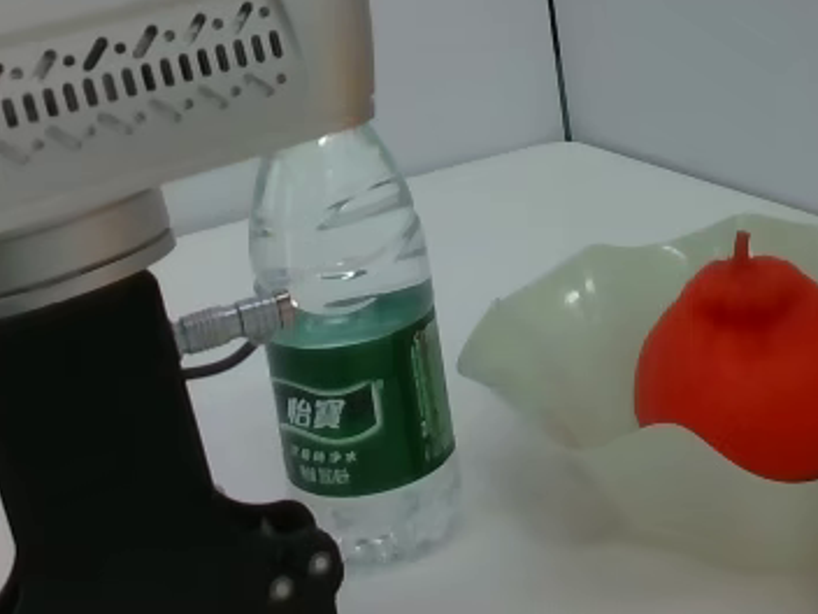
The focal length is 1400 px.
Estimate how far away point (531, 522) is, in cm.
49.5
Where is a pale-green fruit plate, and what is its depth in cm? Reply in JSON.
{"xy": [561, 336], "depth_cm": 56.0}
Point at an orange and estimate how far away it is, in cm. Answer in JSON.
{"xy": [744, 359], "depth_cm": 48.6}
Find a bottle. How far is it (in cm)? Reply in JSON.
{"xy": [354, 350], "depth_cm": 45.9}
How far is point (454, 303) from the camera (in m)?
0.72
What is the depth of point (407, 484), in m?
0.47
